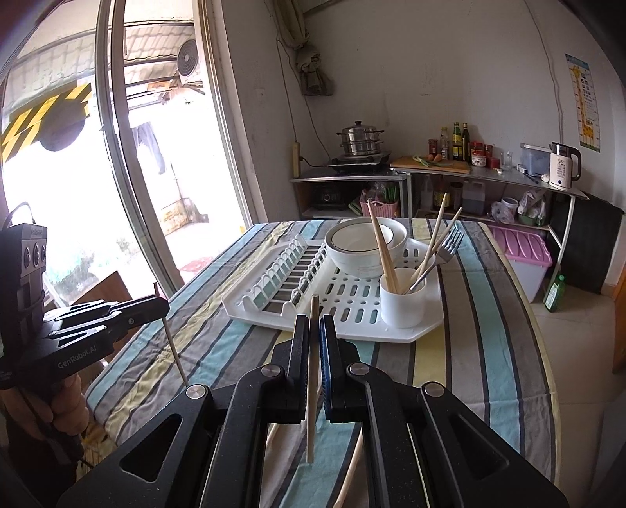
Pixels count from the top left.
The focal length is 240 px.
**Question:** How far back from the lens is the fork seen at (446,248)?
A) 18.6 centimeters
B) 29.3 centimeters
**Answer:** B

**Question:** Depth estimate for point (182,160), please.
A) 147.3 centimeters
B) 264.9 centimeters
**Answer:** B

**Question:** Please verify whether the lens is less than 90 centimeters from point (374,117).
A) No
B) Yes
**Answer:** A

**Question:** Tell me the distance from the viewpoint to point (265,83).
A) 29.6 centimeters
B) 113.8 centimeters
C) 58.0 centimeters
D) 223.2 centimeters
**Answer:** B

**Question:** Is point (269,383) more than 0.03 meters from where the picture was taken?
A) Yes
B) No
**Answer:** A

